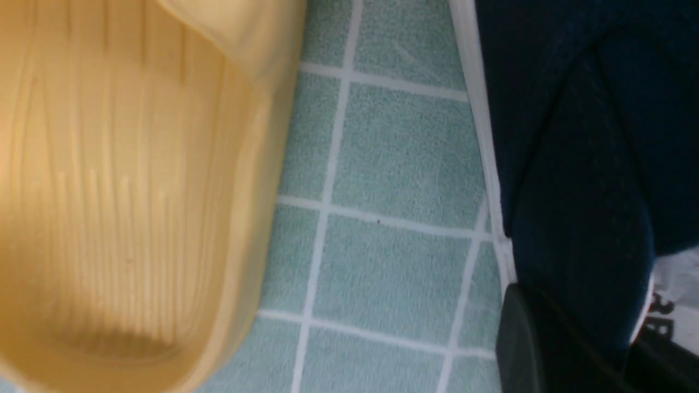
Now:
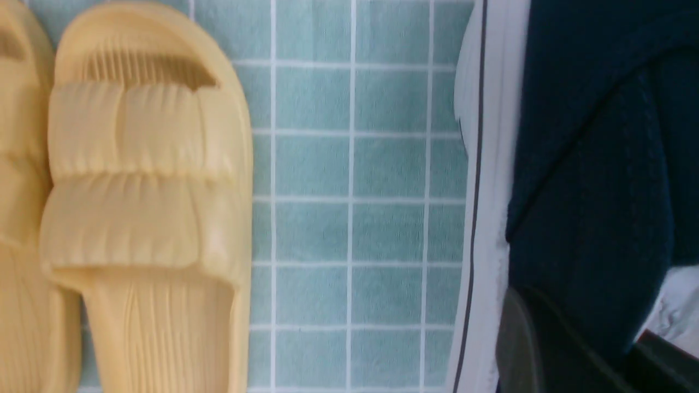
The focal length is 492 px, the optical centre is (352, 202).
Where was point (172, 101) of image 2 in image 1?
out of view
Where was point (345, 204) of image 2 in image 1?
out of view
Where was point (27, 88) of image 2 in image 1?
out of view
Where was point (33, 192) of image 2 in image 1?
out of view
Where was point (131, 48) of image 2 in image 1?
out of view
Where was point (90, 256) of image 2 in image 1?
out of view
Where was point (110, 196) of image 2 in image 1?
out of view
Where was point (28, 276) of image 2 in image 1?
out of view
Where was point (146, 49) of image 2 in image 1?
out of view
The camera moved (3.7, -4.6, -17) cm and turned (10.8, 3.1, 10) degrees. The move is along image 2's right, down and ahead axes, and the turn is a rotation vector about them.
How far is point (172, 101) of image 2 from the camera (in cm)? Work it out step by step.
In image 1: out of view, so can't triangulate
Depth by eye ≈ 25.6 cm
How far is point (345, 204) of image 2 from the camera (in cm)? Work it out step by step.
In image 1: out of view, so can't triangulate
Depth by eye ≈ 30.9 cm
